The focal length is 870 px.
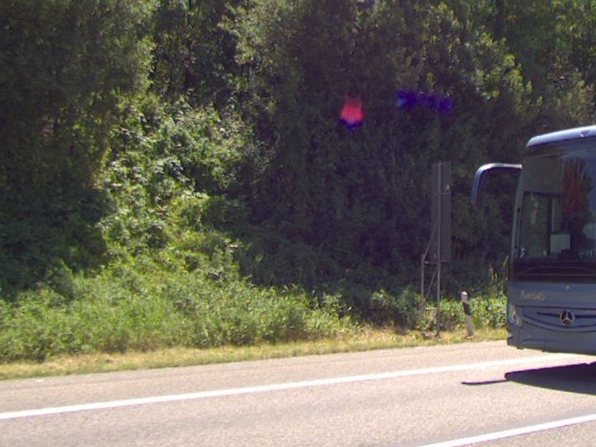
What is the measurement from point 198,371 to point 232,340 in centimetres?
446

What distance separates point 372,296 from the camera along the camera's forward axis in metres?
20.3

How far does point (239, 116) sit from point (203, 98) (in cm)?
121

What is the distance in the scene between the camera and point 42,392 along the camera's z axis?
33.3ft

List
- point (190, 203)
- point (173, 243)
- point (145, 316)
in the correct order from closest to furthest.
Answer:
point (145, 316) < point (173, 243) < point (190, 203)

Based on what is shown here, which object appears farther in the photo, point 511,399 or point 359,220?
point 359,220

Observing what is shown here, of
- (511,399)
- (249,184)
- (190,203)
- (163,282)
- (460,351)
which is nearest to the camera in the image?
(511,399)

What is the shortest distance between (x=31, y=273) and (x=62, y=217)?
2.37 meters

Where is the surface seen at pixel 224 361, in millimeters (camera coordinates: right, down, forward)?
(-1134, 2044, 13449)

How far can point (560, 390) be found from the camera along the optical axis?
33.5 ft

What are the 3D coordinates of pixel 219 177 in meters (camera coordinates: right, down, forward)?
(-2.07, -1.16, 23.34)

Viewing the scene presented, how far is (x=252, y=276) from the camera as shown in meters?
20.0

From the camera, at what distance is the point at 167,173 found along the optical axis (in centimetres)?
2294

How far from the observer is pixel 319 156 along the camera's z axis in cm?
2277

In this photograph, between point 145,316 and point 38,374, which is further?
point 145,316

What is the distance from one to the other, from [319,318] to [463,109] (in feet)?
32.9

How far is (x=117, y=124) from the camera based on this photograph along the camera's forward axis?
925 inches

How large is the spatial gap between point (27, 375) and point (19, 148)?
9.27 metres

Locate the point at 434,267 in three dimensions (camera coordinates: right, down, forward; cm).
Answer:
(356, 110, 2253)

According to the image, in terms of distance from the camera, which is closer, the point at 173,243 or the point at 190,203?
the point at 173,243

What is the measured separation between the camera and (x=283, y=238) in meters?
22.0

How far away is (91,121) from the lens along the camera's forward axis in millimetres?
21033

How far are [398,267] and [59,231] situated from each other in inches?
346
